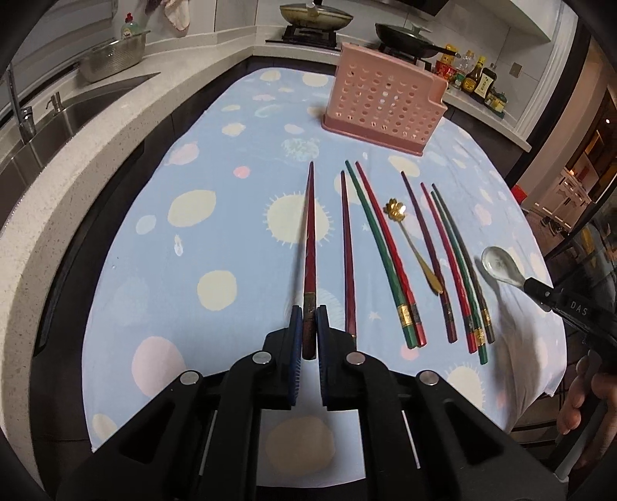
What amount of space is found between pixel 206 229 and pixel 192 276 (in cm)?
4.9

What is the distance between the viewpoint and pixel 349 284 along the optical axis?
199 millimetres

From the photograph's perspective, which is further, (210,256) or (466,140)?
(466,140)

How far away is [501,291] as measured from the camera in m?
0.23

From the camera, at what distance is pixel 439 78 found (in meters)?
0.28

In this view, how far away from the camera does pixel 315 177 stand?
270 millimetres

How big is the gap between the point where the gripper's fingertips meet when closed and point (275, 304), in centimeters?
5.6

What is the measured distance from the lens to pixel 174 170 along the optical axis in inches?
9.28

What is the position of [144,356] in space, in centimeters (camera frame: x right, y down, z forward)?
(-12.4, 8.0, 13.4)

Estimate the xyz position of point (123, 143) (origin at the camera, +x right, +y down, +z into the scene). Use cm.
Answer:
(-22.4, -12.9, 19.9)

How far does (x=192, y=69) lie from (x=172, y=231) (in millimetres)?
382

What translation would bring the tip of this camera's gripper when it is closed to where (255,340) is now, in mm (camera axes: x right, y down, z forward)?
(-39, 31, 30)

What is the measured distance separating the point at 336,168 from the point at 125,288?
269mm

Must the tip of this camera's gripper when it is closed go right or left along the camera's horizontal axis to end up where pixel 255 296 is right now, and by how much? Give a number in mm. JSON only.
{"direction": "left", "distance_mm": 42}

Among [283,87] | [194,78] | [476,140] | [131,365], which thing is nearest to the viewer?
[131,365]

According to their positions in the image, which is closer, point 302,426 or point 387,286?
point 302,426

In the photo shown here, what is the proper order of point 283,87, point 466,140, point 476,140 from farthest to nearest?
point 476,140
point 466,140
point 283,87

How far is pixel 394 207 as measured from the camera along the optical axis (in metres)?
0.25

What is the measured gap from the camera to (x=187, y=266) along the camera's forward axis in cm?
18.2

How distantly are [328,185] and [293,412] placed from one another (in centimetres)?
23.1

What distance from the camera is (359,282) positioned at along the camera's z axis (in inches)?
8.04

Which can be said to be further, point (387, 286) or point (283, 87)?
point (283, 87)

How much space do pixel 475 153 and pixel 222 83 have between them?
2.184ft

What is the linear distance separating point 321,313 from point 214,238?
13.0 centimetres

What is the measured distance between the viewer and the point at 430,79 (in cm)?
24.2

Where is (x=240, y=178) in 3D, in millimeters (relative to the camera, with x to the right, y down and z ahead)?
(-75, -79, 246)

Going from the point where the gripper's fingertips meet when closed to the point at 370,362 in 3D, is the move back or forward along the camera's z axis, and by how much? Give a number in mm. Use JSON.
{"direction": "back", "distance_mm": 61}
